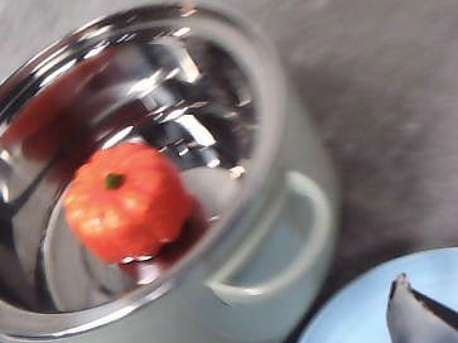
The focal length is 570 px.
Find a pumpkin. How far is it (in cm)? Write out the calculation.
Location: (126, 201)
Endpoints: (85, 245), (169, 162)
Size in pixels = sqrt((169 - 85)^2 + (245 - 162)^2) = 118 px
Real size ≈ 7.4 cm
Depth = focal length * real size / size in pixels = 570 * 7.4 / 118 = 35.7 cm
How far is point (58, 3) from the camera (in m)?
0.74
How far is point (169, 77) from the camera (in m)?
0.41
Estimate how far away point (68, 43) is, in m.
0.40
